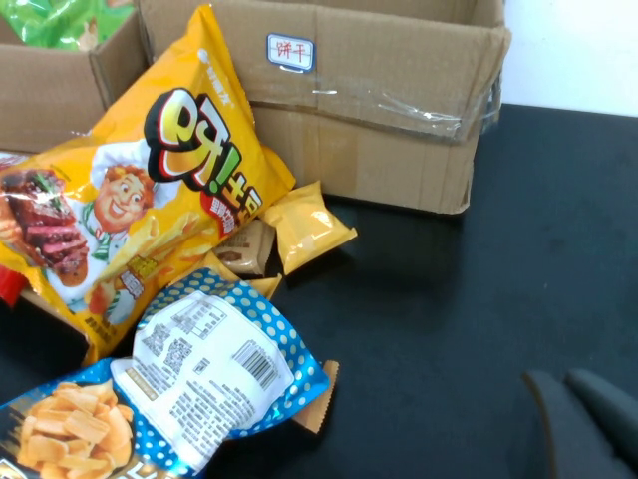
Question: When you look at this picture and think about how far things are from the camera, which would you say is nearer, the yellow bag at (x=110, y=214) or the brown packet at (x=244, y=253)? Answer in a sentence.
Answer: From the camera's viewpoint, the closer of the yellow bag at (x=110, y=214) and the brown packet at (x=244, y=253) is the yellow bag.

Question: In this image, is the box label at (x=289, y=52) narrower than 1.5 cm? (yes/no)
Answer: no

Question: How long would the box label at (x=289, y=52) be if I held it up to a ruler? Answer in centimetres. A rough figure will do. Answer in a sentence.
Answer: Measured end to end, the box label at (x=289, y=52) is approximately 4 cm.

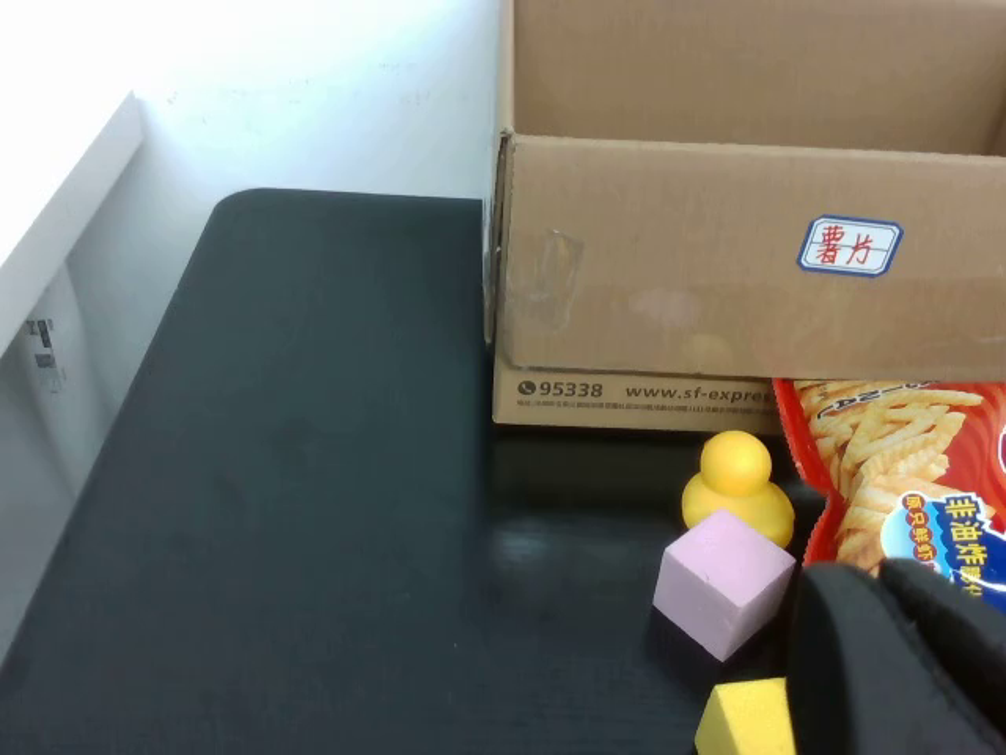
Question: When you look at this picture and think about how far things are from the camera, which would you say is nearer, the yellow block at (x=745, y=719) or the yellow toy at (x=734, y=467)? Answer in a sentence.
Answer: From the camera's viewpoint, the closer of the yellow block at (x=745, y=719) and the yellow toy at (x=734, y=467) is the yellow block.

